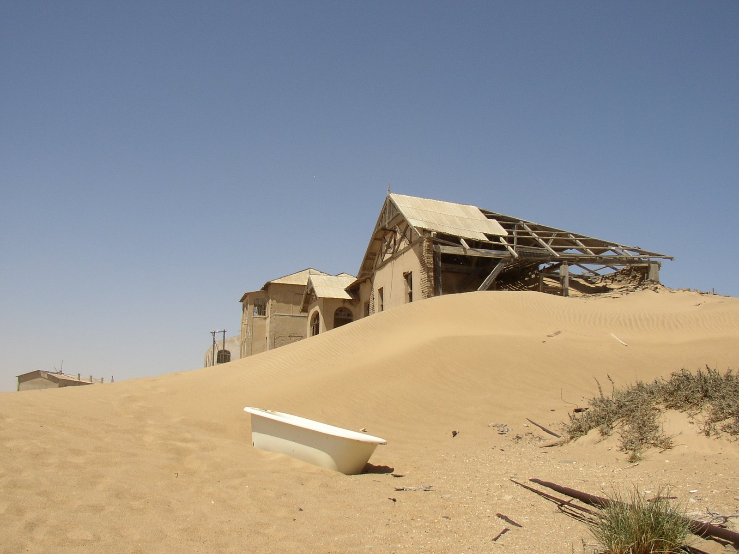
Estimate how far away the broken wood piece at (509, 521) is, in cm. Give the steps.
Edge pixels: (496, 513), (522, 527)
Actual span ≈ 24.7 cm
Span in pixels = sqrt((522 - 496)^2 + (527 - 513)^2) = 30 px
Focal length ≈ 540 px
Depth = focal length * actual span / span in pixels = 540 * 24.7 / 30 = 444.6 cm
